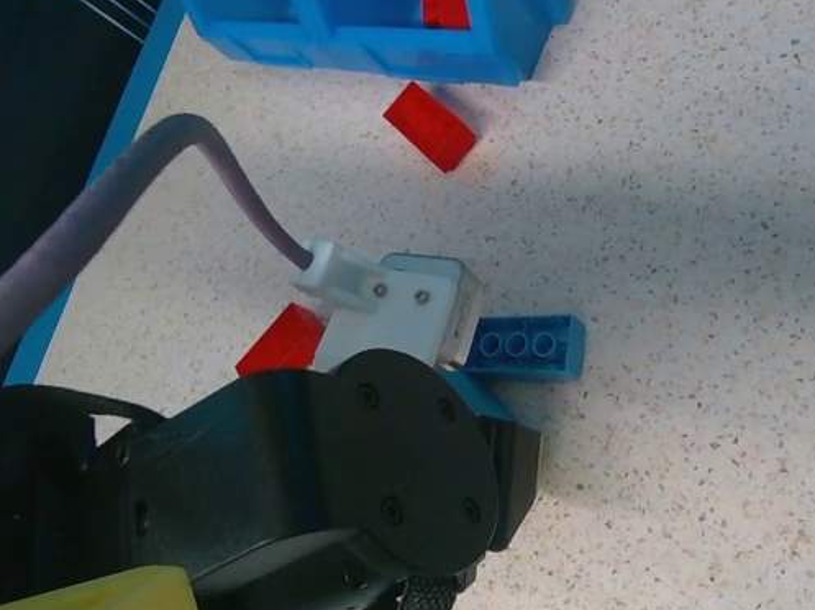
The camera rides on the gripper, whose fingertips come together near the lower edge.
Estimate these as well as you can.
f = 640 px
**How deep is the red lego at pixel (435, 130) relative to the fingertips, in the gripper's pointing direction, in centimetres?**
36.8cm

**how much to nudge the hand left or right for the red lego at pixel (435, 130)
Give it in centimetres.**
Left 4.5cm

